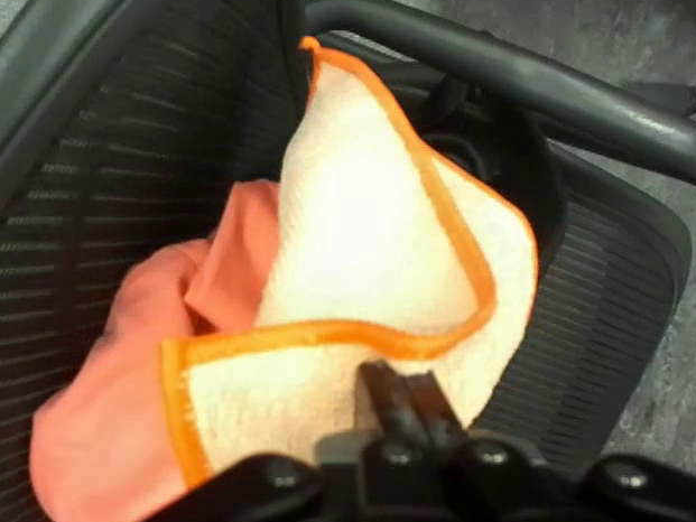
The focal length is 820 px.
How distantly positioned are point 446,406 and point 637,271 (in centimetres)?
73.3

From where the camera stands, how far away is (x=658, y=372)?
1382 millimetres

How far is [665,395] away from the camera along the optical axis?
139.6cm

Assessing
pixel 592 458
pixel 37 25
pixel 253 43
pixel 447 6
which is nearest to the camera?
pixel 37 25

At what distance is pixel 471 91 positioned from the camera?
2.333 feet

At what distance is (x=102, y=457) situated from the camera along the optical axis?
0.303m

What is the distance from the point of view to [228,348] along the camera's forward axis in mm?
174

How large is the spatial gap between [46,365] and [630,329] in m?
0.686

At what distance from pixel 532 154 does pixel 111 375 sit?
41.3cm

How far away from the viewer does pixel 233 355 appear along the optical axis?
0.174 metres

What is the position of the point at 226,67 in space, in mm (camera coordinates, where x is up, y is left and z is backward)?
(78, 50, -336)

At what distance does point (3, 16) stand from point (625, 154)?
2.853ft

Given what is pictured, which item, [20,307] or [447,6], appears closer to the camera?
[20,307]

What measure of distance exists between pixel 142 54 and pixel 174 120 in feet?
0.167

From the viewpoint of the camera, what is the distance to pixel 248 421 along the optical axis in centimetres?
17.2

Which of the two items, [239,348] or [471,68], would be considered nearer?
[239,348]

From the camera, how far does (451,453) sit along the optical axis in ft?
0.432

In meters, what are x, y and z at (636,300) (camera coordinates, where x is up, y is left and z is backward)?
(-0.041, -0.279, -0.853)

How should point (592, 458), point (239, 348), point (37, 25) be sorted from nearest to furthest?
point (239, 348) → point (37, 25) → point (592, 458)

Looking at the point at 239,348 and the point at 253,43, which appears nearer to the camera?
the point at 239,348

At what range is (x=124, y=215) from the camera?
311 millimetres

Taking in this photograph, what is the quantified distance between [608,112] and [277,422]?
43.7 cm

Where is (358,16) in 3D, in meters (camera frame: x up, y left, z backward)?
(0.147, -0.004, -0.514)
